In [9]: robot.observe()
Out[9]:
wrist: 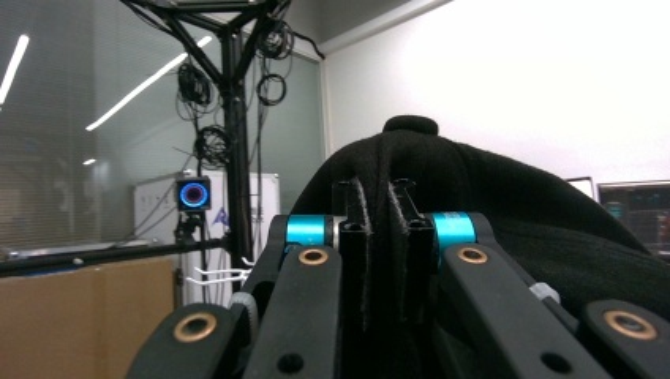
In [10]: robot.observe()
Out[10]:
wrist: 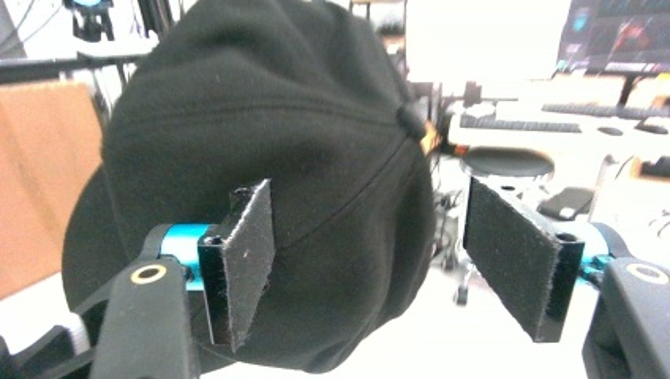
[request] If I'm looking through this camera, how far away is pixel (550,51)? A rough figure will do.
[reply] Approx. 1.4 m
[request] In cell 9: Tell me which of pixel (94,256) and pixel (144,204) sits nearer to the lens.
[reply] Pixel (94,256)
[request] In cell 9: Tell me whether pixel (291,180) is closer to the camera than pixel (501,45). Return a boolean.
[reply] False
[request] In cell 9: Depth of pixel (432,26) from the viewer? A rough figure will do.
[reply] Approx. 3.3 m
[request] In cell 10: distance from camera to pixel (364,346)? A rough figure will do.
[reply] Approx. 0.5 m
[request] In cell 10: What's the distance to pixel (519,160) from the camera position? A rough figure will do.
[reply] Approx. 1.3 m
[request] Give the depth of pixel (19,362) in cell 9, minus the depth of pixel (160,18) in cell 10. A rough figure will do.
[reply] 0.3 m
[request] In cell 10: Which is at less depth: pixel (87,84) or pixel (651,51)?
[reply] Pixel (651,51)
